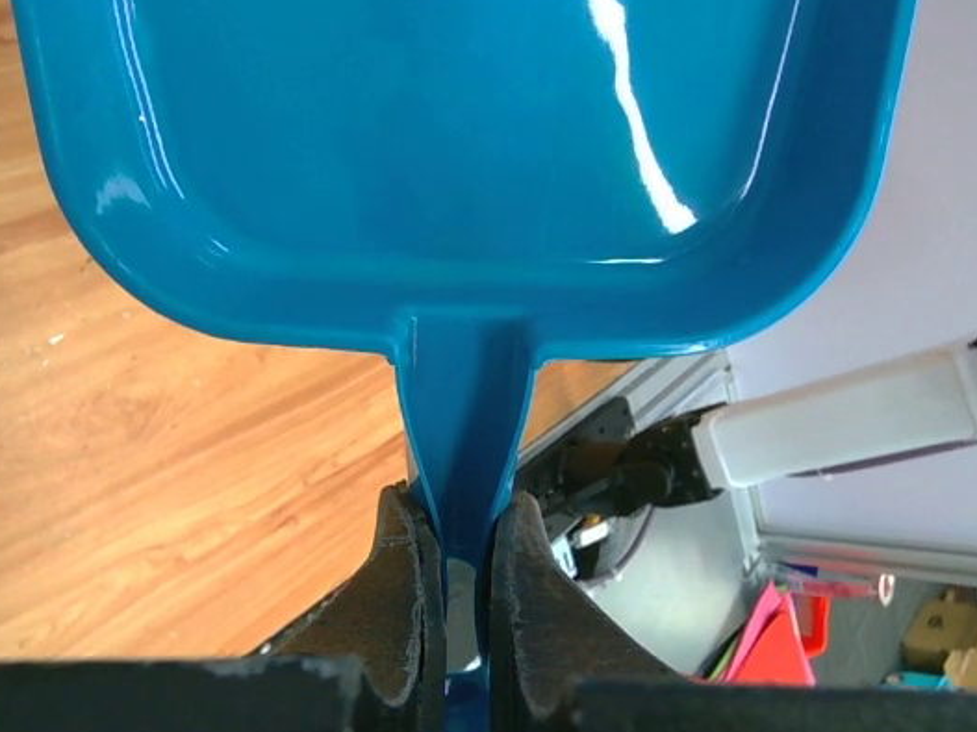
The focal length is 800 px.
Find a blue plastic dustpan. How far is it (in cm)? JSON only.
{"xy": [477, 167], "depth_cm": 12.8}
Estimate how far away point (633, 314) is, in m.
0.12
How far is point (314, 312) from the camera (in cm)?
12.1
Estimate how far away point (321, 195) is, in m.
0.13
